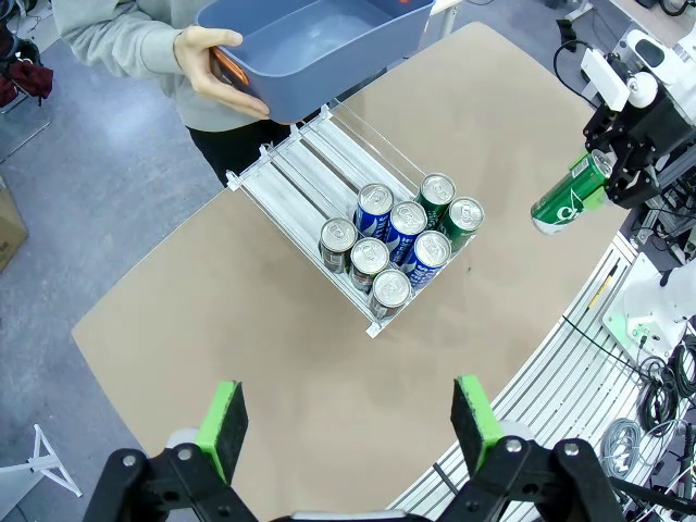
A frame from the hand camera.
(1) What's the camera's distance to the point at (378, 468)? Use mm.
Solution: The point at (378, 468) sits about 562 millimeters away.
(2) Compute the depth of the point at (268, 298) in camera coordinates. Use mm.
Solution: 635 millimeters or so.
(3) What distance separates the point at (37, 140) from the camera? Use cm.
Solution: 174.3 centimeters.
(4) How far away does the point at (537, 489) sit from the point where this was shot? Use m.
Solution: 0.082 meters or so.
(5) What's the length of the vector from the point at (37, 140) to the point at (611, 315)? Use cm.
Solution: 282.1 centimeters
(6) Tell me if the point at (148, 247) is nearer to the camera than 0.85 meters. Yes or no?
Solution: no
